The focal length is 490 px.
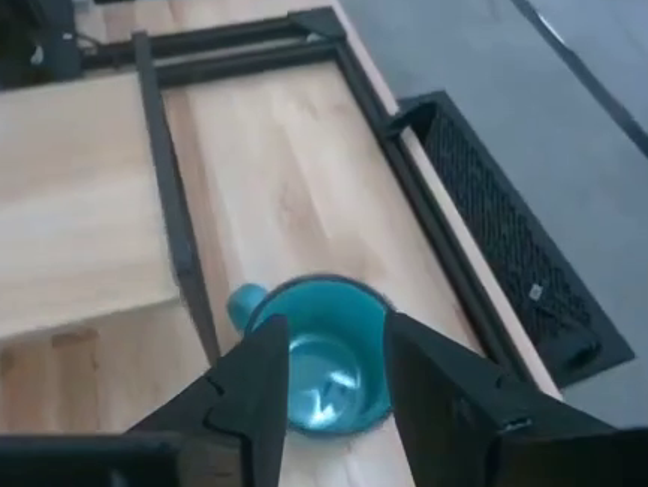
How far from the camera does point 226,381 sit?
0.070 m

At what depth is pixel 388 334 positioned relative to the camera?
4.05 inches

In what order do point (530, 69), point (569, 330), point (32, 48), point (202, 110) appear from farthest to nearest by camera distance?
point (530, 69) > point (569, 330) > point (202, 110) > point (32, 48)

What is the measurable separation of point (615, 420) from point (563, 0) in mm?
1833

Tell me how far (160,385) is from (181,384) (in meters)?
0.017

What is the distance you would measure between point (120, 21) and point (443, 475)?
67.2 cm

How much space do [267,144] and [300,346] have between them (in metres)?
0.235

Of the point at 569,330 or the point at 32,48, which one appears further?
the point at 569,330

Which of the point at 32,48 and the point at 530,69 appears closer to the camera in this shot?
the point at 32,48

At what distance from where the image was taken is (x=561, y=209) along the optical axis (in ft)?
5.336

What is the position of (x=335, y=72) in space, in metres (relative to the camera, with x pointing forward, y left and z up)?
(0.601, -0.013, 0.211)

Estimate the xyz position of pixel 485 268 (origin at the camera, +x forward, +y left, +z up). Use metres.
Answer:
(0.475, -0.153, -0.024)

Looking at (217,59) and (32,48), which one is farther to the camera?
(217,59)

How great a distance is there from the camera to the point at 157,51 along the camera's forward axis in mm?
568

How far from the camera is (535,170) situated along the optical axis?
1699mm

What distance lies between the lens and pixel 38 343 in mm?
394

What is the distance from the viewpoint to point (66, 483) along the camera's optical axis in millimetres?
34

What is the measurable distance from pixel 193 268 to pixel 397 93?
5.613ft

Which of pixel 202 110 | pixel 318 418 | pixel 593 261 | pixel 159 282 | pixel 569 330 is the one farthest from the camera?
pixel 593 261

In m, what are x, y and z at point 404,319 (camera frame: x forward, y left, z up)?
(0.103, -0.017, -0.016)

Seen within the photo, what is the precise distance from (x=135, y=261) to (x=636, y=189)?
1842 millimetres

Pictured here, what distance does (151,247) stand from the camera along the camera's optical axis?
0.289 meters

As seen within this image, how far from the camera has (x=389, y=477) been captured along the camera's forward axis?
1.230 ft
